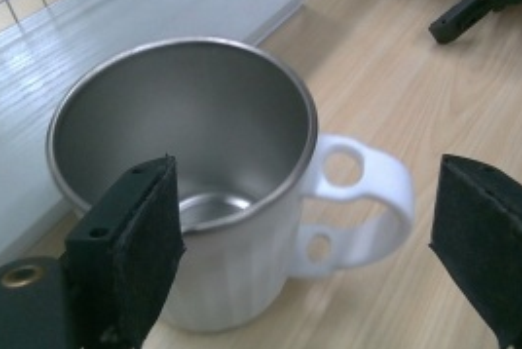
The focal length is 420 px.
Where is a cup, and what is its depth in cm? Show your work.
Location: (195, 100)
Edge pixels: (131, 51), (309, 275)
Span in the image = sqrt((309 - 131)^2 + (275 - 51)^2) = 286 px
Physical span: about 11.8 cm
Distance from the camera = focal length * physical span / span in the image = 420 * 11.8 / 286 = 17.3 cm
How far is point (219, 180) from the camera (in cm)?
21.1
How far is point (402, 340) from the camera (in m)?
0.19
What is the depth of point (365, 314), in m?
0.20
